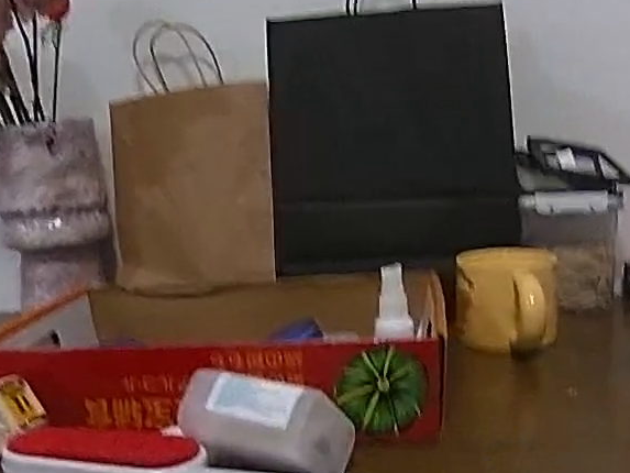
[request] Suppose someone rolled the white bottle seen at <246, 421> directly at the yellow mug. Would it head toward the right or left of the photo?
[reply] right
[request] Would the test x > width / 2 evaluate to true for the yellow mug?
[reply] yes
